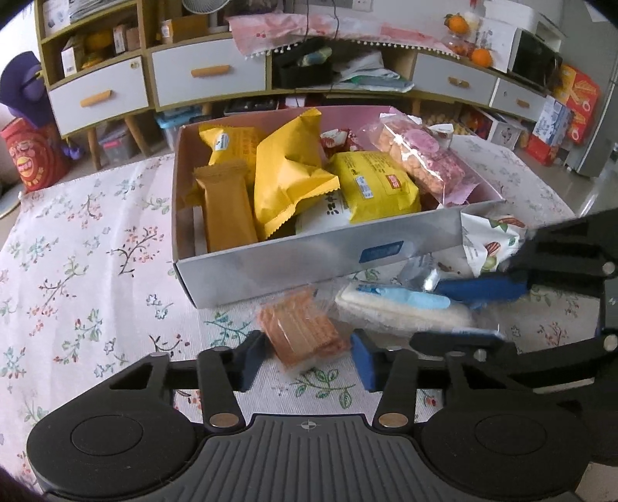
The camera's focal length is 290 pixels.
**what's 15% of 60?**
It's 9

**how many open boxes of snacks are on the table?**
There is one open box on the table.

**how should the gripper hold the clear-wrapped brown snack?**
Gently, so it doesn't crumble

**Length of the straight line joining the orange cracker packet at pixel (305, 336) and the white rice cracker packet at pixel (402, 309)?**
54 millimeters

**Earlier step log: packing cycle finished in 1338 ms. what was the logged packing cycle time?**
1338 ms

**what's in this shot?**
A black gripper is at a clear-wrapped brown snack on a floral tablecloth, in front of an open box of packaged snacks in a kitchen-like room.

